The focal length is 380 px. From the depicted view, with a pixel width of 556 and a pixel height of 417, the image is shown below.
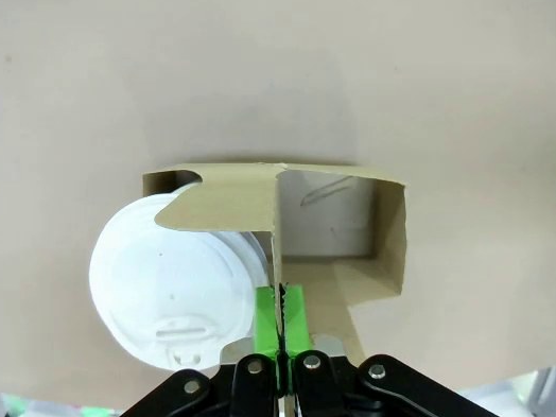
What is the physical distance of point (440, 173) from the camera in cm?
38.7

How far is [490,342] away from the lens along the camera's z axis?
1.417 ft

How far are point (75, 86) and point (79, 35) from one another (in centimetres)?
5.6

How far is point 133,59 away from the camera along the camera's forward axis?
347 mm

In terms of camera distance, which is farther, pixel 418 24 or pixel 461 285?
pixel 461 285

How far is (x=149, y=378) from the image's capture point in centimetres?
40.3

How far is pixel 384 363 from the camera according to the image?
105 millimetres

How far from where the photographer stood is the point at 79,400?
40.4 cm

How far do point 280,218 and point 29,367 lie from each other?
14.77 inches

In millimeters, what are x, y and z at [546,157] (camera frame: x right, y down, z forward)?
(335, -65, 394)

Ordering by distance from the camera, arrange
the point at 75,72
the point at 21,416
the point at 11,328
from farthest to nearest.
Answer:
the point at 21,416, the point at 11,328, the point at 75,72

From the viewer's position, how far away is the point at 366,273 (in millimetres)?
366

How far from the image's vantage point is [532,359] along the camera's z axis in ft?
1.467

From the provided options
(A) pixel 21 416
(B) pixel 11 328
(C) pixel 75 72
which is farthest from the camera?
(A) pixel 21 416

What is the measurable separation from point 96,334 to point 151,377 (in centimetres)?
8.2

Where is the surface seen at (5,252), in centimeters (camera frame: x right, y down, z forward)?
(-31.5, 4.9, 36.6)

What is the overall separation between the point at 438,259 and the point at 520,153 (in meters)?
0.163

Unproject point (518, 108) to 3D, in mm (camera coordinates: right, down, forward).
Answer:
(283, -118, 382)

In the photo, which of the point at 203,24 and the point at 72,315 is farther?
the point at 72,315

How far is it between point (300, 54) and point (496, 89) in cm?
22.7

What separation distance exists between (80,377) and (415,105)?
1.632 ft

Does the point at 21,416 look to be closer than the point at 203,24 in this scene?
No

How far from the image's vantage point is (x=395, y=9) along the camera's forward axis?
1.168 ft
